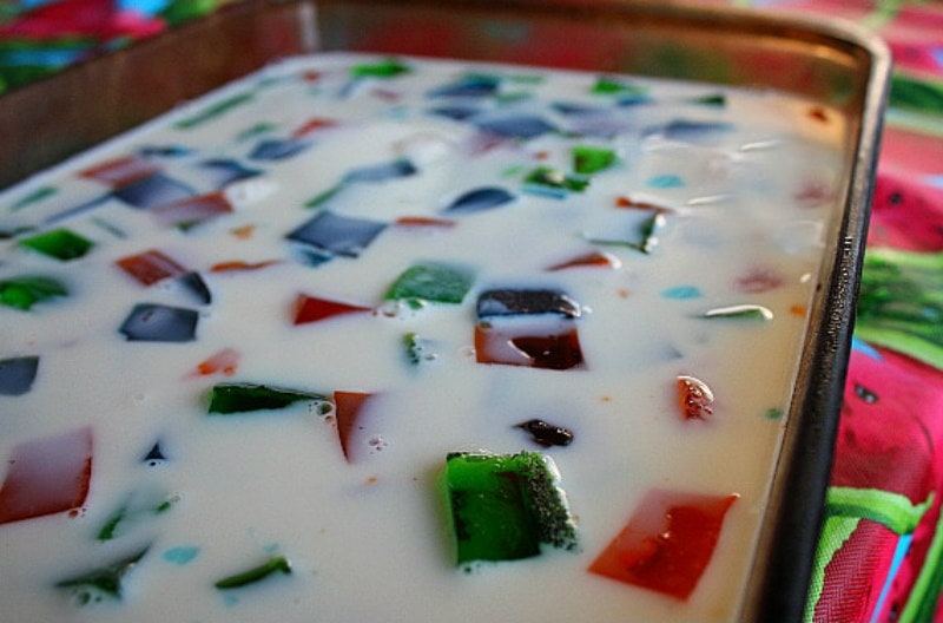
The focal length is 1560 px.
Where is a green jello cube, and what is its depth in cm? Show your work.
Position in the image: (506, 506)
Edges: (447, 485), (575, 531)
Span in the image = √((575 − 447)² + (531 − 485)²) = 136 px
True span ≈ 1.9 cm
Distance from the camera = focal length × true span / span in the image = 1560 × 1.9 / 136 = 21.8 cm
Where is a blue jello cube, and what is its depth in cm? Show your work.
Position in the image: (337, 234)
Edges: (289, 234), (382, 230)
Span in the image = √((382 − 289)² + (234 − 230)²) = 93 px
True span ≈ 1.8 cm
Distance from the camera = focal length × true span / span in the image = 1560 × 1.8 / 93 = 30.2 cm
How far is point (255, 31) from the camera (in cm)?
41.5
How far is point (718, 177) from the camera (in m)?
0.33
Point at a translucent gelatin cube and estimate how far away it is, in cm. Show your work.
Position in the image: (666, 542)
Edges: (608, 577), (737, 496)
Span in the image = √((737 − 608)² + (577 − 496)²) = 152 px
True span ≈ 2.1 cm
Distance from the camera = focal length × true span / span in the image = 1560 × 2.1 / 152 = 21.6 cm
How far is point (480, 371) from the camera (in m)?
0.25
